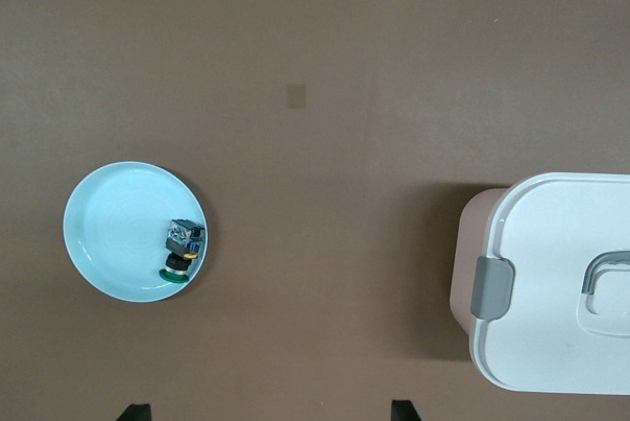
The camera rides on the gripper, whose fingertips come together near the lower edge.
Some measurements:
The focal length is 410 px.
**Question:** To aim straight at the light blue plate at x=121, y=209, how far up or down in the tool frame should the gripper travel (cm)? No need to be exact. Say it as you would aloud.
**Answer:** up by nine centimetres

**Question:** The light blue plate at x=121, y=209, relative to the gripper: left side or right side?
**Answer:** left

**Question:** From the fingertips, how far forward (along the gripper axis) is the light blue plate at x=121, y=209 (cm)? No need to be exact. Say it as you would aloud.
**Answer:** thirty-seven centimetres

